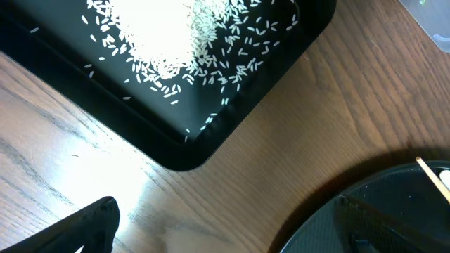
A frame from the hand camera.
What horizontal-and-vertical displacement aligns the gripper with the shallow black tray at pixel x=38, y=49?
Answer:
Left 14.3 centimetres, then up 4.9 centimetres
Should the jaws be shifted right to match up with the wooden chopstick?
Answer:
Yep
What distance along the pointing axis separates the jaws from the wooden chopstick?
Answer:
13.9 centimetres
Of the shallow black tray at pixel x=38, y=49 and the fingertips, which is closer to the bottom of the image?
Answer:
The fingertips
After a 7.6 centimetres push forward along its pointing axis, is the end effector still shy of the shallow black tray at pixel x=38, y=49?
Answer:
Yep
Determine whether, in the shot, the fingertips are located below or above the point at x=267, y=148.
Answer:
Below
